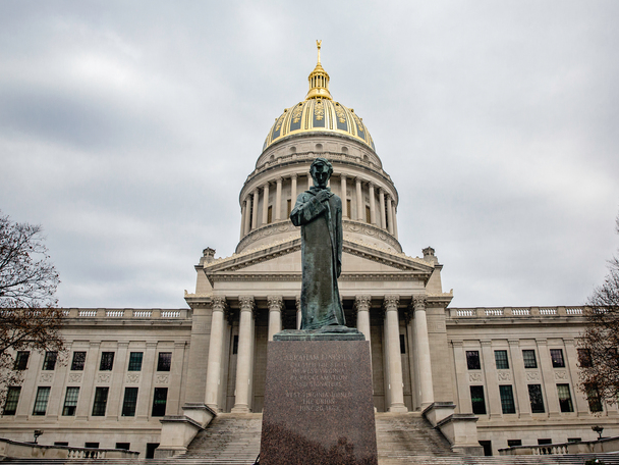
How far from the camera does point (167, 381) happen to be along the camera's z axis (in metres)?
44.8

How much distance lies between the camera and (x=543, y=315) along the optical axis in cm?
4641

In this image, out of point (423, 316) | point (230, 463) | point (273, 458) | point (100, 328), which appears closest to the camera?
point (273, 458)

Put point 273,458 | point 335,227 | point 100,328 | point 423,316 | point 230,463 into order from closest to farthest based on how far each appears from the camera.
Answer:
1. point 273,458
2. point 335,227
3. point 230,463
4. point 423,316
5. point 100,328

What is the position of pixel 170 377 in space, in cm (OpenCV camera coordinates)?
(-1197, 1250, 4492)

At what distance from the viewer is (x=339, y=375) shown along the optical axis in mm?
9372

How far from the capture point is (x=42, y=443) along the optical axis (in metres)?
41.8

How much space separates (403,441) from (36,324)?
2101cm

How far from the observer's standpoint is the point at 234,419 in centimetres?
3280

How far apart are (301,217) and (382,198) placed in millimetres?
52565

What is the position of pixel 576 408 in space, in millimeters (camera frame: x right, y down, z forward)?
(22443, 14744, 43069)

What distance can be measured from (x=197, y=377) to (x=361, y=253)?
1607 cm

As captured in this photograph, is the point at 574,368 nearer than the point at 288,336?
No

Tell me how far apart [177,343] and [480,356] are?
26840 mm

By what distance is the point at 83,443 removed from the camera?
1653 inches

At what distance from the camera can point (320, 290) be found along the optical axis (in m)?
10.4

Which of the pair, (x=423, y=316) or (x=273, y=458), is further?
(x=423, y=316)

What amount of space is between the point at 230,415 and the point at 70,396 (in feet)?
60.1

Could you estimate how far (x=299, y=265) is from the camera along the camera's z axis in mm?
39106

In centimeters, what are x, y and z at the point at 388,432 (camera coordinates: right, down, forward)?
(444, 1124, 2901)

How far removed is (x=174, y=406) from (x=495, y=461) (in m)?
28.1

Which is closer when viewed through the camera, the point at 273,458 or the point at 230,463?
the point at 273,458

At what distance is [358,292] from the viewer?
3885 cm
